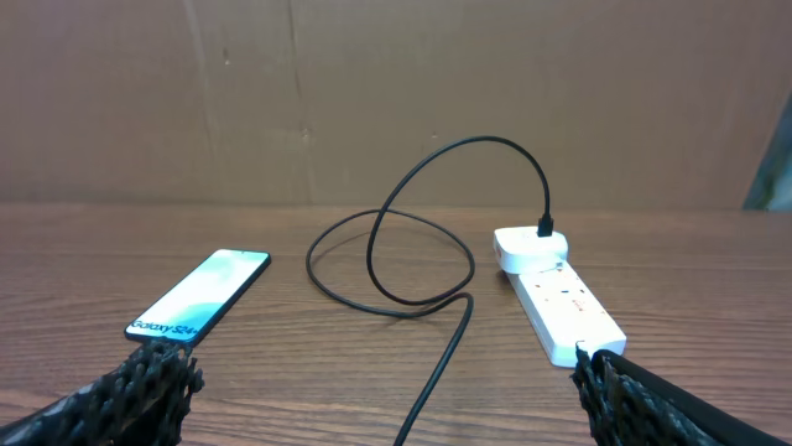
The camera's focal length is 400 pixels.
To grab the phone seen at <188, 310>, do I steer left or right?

Left

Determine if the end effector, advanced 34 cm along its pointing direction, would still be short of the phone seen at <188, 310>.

Nope

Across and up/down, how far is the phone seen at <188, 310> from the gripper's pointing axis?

20.3 cm to the left, 17.3 cm down

